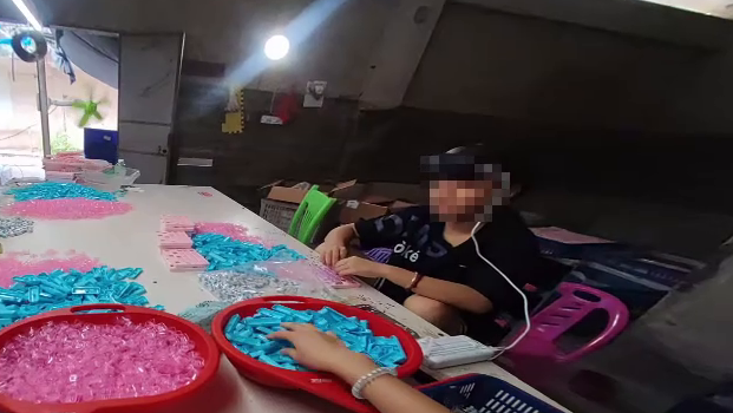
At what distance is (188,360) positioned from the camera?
452mm

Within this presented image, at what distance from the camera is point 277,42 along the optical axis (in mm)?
3728

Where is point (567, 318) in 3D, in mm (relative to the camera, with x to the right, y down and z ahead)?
(876, 722, 2233)

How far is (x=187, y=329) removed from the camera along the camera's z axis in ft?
1.668

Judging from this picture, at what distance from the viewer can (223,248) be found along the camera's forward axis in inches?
43.34

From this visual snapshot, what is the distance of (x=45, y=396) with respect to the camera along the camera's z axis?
0.932 feet

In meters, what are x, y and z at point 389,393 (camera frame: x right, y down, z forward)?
(0.035, 0.256, 0.400)

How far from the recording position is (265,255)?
1.140 meters

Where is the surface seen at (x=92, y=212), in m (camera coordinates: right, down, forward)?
(-1.049, -0.027, 1.283)

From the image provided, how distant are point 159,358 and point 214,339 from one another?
0.094m

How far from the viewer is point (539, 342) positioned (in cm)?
199.6

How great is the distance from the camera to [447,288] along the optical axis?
3.469 ft

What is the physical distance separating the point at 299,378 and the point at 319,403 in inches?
4.98

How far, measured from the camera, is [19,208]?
3.738 ft
